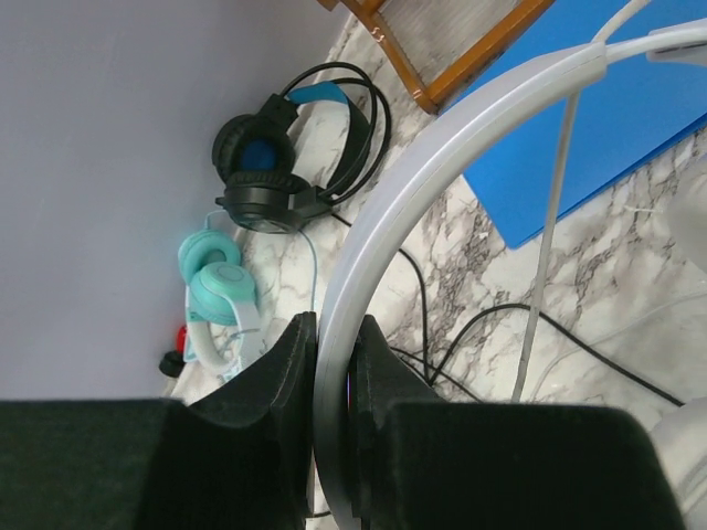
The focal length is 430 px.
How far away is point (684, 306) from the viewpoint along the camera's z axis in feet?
0.957

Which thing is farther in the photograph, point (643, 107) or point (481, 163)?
point (481, 163)

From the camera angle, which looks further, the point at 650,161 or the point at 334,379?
the point at 650,161

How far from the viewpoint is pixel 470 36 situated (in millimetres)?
434

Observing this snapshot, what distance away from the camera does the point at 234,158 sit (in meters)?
0.508

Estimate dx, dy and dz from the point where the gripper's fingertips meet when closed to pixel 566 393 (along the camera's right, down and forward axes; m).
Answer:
(0.166, 0.075, 0.179)

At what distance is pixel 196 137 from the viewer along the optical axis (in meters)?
0.526

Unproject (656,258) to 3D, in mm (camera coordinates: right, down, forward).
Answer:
(214, -8, 306)

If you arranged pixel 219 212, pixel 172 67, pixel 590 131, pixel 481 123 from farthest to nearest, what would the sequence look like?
pixel 219 212, pixel 172 67, pixel 590 131, pixel 481 123

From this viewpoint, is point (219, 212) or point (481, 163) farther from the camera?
point (219, 212)

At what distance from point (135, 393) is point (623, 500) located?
0.765 m

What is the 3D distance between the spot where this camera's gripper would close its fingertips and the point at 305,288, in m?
0.378

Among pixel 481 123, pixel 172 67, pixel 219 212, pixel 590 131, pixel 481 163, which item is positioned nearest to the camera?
pixel 481 123

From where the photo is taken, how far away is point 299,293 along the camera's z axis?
1.732ft

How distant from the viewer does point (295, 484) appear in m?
0.085

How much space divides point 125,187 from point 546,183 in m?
0.454

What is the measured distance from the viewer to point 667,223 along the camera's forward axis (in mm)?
305

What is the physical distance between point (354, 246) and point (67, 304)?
22.31 inches

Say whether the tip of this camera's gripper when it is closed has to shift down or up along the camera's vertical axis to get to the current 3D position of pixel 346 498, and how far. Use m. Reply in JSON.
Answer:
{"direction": "down", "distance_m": 0.041}

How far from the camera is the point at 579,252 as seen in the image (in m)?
0.339

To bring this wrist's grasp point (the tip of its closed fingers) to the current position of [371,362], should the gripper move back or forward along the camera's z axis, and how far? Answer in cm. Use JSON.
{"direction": "back", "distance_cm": 5.1}

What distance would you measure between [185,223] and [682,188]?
53.7 centimetres

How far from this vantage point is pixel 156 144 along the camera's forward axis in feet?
1.645

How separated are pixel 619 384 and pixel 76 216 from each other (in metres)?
0.558

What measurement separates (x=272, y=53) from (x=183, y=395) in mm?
496

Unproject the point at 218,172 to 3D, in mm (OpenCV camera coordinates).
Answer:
(-183, -129, 569)

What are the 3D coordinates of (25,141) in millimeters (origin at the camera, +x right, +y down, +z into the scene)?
(-328, -127, 423)
